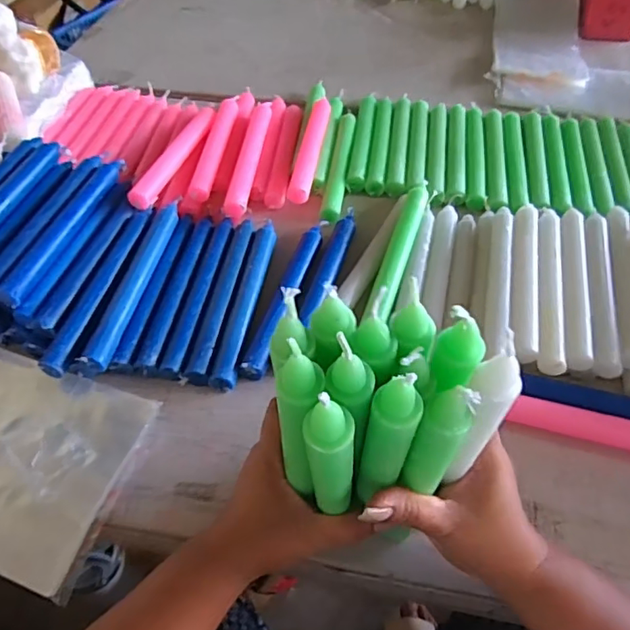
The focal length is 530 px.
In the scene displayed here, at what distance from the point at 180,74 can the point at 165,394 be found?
24.22 inches

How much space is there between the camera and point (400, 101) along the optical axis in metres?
0.741

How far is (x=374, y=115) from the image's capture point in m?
0.717

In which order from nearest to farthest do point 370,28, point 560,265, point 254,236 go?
point 560,265 → point 254,236 → point 370,28

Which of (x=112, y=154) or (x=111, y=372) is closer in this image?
(x=111, y=372)

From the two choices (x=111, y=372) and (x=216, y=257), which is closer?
(x=111, y=372)

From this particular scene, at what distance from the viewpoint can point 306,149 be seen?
0.640m

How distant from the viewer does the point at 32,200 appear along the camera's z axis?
54.2cm

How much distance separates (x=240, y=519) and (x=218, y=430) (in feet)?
0.355

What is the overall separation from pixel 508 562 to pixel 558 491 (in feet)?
0.441

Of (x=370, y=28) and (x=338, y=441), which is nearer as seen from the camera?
(x=338, y=441)

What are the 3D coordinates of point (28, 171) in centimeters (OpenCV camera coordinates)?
(-29.5, -14.8, 55.4)

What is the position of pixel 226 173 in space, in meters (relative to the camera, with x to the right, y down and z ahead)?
(-0.105, -0.167, 0.634)

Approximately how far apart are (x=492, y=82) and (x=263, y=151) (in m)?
0.371

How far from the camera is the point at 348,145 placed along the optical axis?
666 millimetres

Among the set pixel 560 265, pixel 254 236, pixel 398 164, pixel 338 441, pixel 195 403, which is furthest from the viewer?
pixel 398 164

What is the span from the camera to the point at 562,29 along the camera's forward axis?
34.52 inches

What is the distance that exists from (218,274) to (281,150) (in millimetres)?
217

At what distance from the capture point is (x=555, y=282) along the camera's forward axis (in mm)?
493

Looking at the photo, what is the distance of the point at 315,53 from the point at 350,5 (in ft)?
0.597

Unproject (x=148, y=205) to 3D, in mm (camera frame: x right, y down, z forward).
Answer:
(-177, -116, 568)

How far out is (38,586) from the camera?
1.234ft

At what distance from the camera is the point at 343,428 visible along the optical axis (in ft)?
0.752
